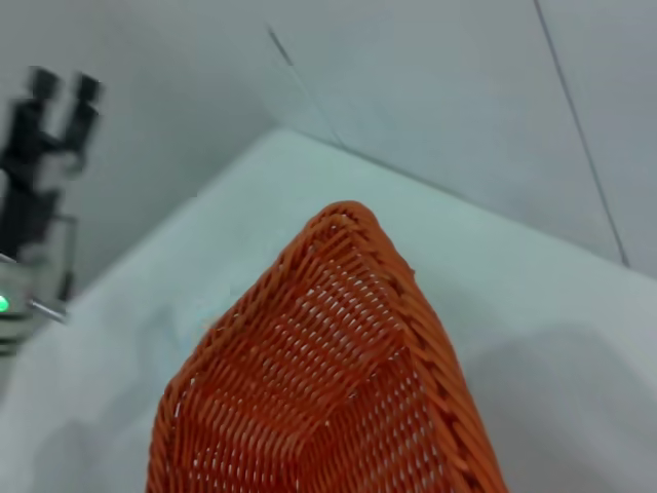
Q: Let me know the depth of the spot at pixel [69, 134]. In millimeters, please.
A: 527
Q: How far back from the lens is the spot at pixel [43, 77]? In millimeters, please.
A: 469
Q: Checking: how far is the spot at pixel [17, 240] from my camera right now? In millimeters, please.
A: 507
